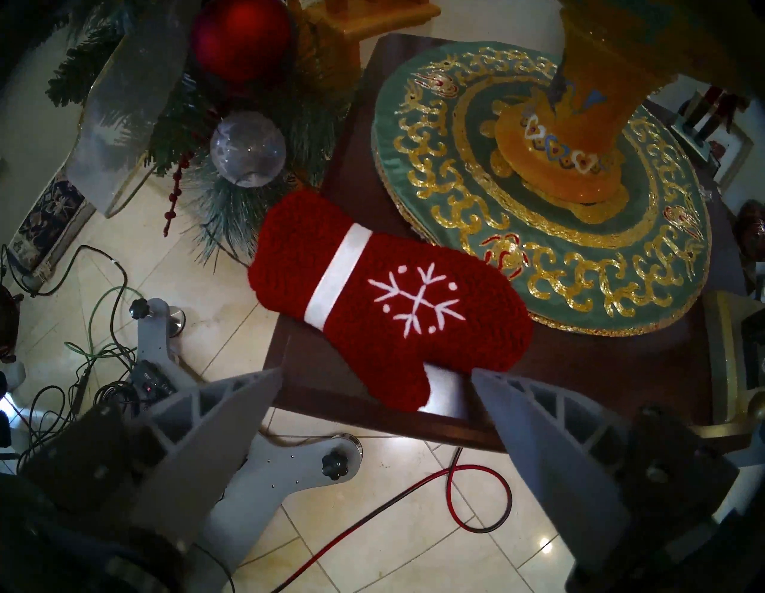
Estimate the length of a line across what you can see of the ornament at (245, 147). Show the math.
Actual span ≈ 7.4 cm
Edges: (216, 128), (280, 170)
Apparent span = √((280 − 216)² + (170 − 128)²) = 77 px
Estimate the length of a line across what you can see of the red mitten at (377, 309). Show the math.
Actual span ≈ 12.2 cm
Edges: (254, 260), (512, 364)
Apparent span = √((512 − 254)² + (364 − 260)²) = 278 px
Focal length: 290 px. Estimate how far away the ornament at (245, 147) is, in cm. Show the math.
Distance from the camera = focal length × actual span / apparent span = 290 × 7.4 / 77 = 27.9 cm
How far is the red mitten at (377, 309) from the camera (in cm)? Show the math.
Distance from the camera = focal length × actual span / apparent span = 290 × 12.2 / 278 = 12.7 cm
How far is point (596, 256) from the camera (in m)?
0.15
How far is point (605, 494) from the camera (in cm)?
4.7
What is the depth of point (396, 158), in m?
0.17
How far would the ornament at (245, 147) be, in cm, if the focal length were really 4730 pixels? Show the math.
Distance from the camera = focal length × actual span / apparent span = 4730 × 7.4 / 77 = 454.6 cm
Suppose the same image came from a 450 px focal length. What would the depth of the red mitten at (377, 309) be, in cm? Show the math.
Distance from the camera = focal length × actual span / apparent span = 450 × 12.2 / 278 = 19.7 cm
